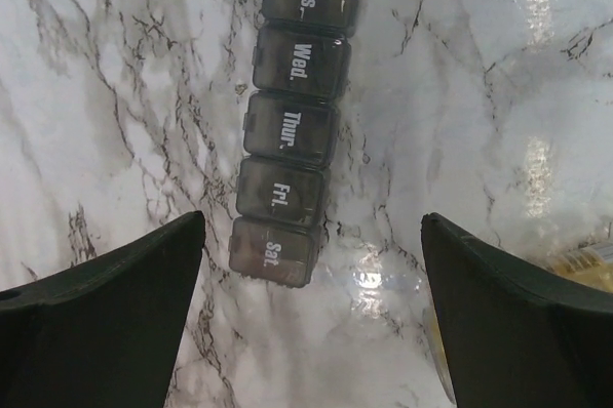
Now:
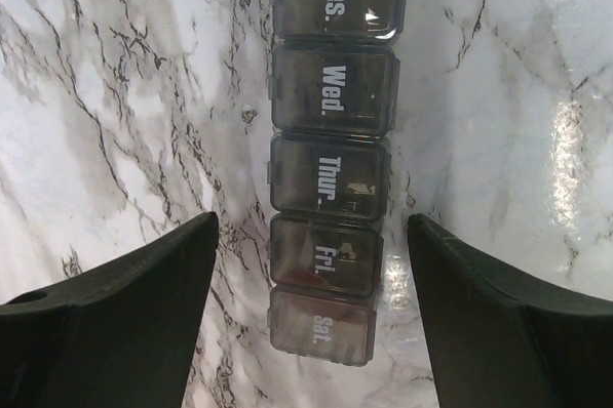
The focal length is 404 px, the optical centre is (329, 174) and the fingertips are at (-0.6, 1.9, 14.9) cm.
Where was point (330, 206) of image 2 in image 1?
[289, 151]
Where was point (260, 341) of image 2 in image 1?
[238, 284]
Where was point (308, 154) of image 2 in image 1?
[276, 109]
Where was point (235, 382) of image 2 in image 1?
[215, 325]
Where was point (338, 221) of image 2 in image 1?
[294, 164]
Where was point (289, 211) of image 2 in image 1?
[256, 154]
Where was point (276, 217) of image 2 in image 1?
[246, 158]
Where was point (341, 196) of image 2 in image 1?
[298, 143]
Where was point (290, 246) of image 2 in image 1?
[253, 183]
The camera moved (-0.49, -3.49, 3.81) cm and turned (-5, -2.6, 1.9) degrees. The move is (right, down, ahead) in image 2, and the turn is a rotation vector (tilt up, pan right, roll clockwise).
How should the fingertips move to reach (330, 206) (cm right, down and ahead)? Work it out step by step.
Match in image 1: (289, 151)
Lens distortion: small
Corrected for the turn = (289, 151) rotated by (5, 2.6, -1.9) degrees = (306, 117)
Shift in y = 117 − 206 = -89 px
Pixels from centre = 117 − 174 = -57 px
Depth = (focal length × move down − pixels from centre × move ahead) / shift = (404 × (-3.49) − (-57) × 3.81) / (-89) = (-1409.96 − (-217.17)) / (-89) = -1192.79 / (-89) = 13.4 cm
Right of the camera = (x − centre x) × depth / focal length = (330 − 329) × 13.4 / 404 = 0.0 cm
Down from the camera = (y − centre y) × depth / focal length = (206 − 174) × 13.4 / 404 = 1.1 cm
Offset = (right, down, depth) − fingertips = (0.0, 1.1, 13.4) − (-0.6, 1.9, 14.9) = (0.6, -0.8, -1.5) cm
Would the fingertips close on that exact spot? maybe
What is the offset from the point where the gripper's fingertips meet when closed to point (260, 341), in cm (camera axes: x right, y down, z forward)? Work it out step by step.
Match in image 1: (238, 284)
Lens distortion: small
Corrected for the turn = (238, 284) rotated by (5, 2.6, -1.9) degrees = (262, 249)
Shift in y = 249 − 341 = -92 px
Pixels from centre = 249 − 174 = 75 px
Depth = (focal length × move down − pixels from centre × move ahead) / shift = (404 × (-3.49) − 75 × 3.81) / (-92) = (-1409.96 − 285.75) / (-92) = -1695.71 / (-92) = 18.4 cm
Right of the camera ≈ -3.2 cm
Down from the camera ≈ 7.8 cm
Offset = (right, down, depth) − fingertips = (-3.2, 7.8, 18.4) − (-0.6, 1.9, 14.9) = (-2.6, 5.9, 3.5) cm
Would the fingertips close on that exact spot? no
